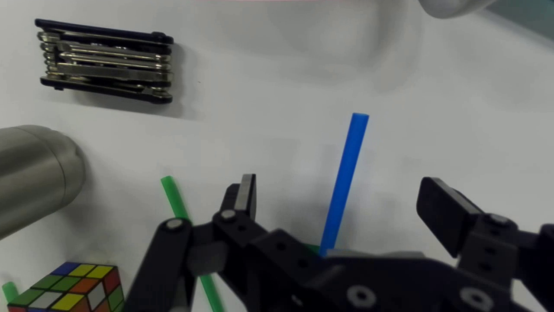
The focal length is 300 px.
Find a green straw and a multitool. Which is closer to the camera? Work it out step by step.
Green straw: pixel (175, 196), depth ≈ 23.5 cm
Multitool: pixel (106, 61), depth ≈ 18.6 cm
Comparison: 18.6 < 23.5
Answer: multitool
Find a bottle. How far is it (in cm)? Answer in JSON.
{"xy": [32, 175], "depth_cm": 19.6}
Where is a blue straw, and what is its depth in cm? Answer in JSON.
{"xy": [344, 184], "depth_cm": 15.5}
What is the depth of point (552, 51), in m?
0.174
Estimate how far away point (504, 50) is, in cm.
17.7
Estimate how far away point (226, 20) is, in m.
0.196
